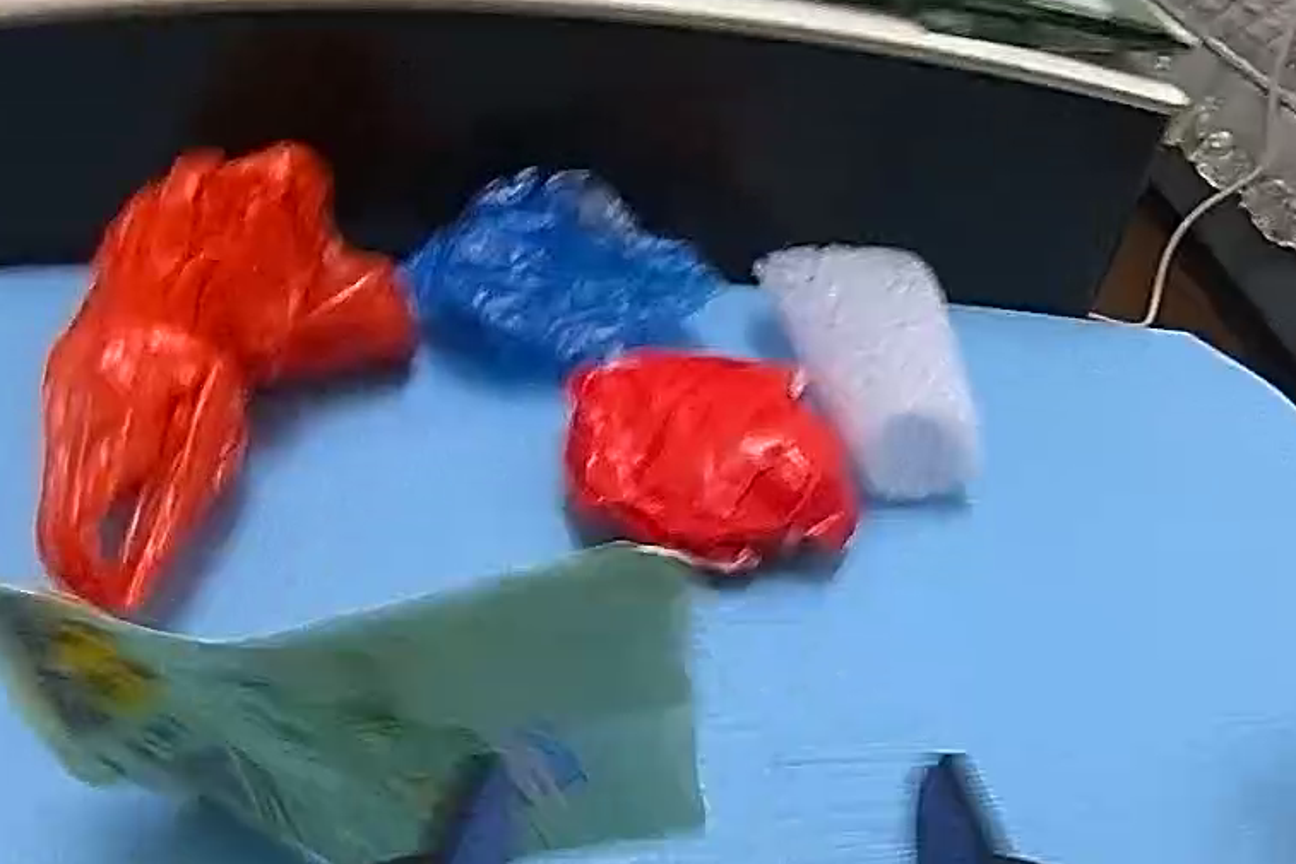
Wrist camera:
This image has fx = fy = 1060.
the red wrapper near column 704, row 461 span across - 2.8 inches
